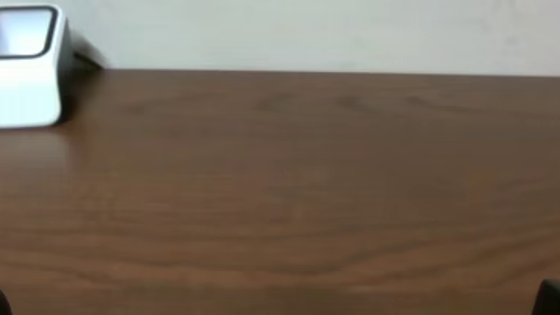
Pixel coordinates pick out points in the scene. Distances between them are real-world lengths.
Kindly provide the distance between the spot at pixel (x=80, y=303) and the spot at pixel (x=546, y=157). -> 0.390 meters
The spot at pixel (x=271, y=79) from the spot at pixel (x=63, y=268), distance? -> 0.325 meters
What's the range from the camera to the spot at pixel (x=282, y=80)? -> 0.570 meters
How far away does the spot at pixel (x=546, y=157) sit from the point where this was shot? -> 0.446 meters
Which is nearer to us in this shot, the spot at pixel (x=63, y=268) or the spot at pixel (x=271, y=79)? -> The spot at pixel (x=63, y=268)
